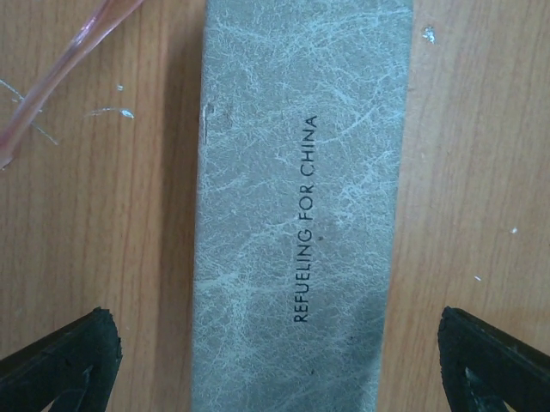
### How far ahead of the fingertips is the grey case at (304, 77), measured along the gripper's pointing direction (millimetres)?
It's 37 millimetres.

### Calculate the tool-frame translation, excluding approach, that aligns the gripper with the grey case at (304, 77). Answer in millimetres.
It's 8 millimetres right and 65 millimetres up.

